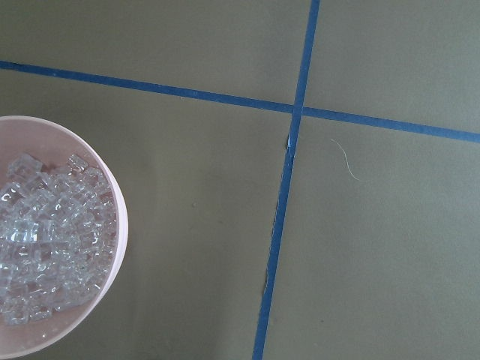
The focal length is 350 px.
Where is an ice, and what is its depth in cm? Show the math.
Location: (58, 219)
Endpoints: (58, 166), (58, 310)
Apparent span = 310 − 166 = 144 px
True span ≈ 14.3 cm
Distance = focal length × true span ÷ apparent span = 350 × 14.3 ÷ 144 = 34.8 cm
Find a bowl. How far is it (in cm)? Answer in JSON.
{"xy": [50, 142], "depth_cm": 33.7}
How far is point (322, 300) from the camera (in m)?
0.364
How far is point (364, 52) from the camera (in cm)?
40.1
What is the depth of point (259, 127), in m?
0.393
